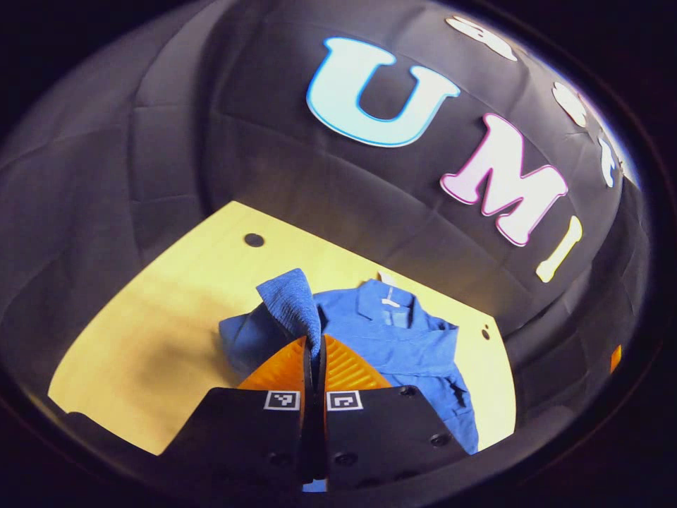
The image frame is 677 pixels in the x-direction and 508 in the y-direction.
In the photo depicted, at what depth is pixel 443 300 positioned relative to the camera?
700 mm

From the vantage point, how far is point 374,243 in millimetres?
664

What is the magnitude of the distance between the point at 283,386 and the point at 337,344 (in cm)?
5.3

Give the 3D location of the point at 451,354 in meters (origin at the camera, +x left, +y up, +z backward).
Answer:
(-0.292, -0.280, -0.464)

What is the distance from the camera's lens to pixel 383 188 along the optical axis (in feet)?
1.789

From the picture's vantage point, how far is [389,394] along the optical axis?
7.1 centimetres

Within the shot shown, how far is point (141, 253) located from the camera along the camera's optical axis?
623 mm

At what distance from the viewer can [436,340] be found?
1.621 feet

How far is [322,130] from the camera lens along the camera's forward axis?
46.4 centimetres

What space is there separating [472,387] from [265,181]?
0.863 m

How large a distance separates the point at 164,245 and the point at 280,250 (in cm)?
54.3

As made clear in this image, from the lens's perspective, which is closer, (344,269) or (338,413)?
(338,413)

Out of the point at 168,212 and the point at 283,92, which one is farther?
the point at 168,212

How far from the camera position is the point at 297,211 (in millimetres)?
633

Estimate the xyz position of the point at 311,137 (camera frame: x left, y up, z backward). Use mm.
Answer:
(58, 322, -478)

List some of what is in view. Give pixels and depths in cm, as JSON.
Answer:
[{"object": "blue sleeve", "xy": [293, 303], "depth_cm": 17.0}, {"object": "table", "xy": [144, 339], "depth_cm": 22.4}, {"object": "blue garment", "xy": [405, 339], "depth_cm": 46.6}]

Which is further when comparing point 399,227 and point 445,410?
point 399,227

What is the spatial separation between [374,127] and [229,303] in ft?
1.727
